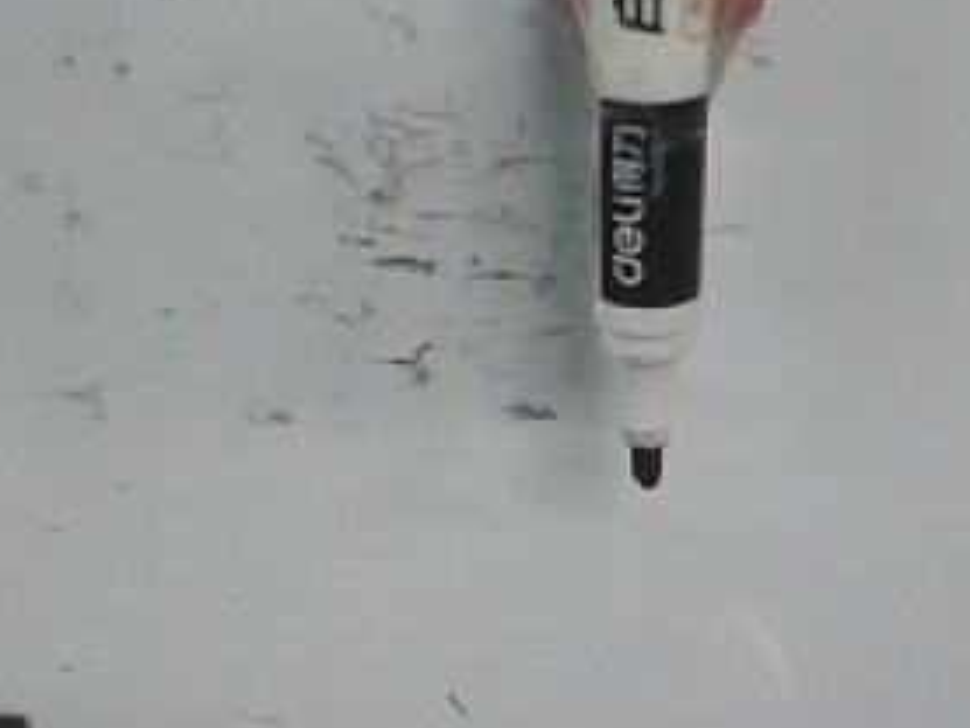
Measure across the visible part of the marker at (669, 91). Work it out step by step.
Actual size ≈ 1.4 cm
Edge pixels: (597, 91), (709, 91)
Apparent size = 709 − 597 = 112 px
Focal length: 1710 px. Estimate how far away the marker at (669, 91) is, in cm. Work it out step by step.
Distance = focal length × actual size ÷ apparent size = 1710 × 1.4 ÷ 112 = 21.4 cm
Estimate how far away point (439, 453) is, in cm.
26.7
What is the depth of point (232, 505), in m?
0.271
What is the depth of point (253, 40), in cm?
23.7
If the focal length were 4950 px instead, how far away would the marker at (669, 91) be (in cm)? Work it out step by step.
Distance = focal length × actual size ÷ apparent size = 4950 × 1.4 ÷ 112 = 61.9 cm
